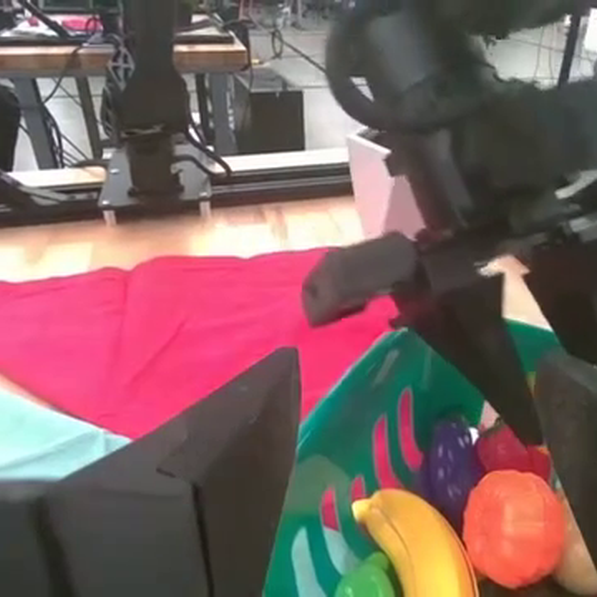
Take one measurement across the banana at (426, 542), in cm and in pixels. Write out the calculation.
Actual size: about 3.3 cm
Edge pixels: (391, 564), (450, 528)
Size in the image = sqrt((450 - 391)^2 + (564 - 528)^2) = 69 px
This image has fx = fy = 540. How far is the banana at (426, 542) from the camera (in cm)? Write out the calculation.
Depth = focal length * actual size / size in the image = 540 * 3.3 / 69 = 25.8 cm
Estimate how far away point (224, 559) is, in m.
0.07
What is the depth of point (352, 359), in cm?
41.5
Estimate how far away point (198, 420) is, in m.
0.07
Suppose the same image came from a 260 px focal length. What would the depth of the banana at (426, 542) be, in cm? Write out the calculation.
Depth = focal length * actual size / size in the image = 260 * 3.3 / 69 = 12.4 cm
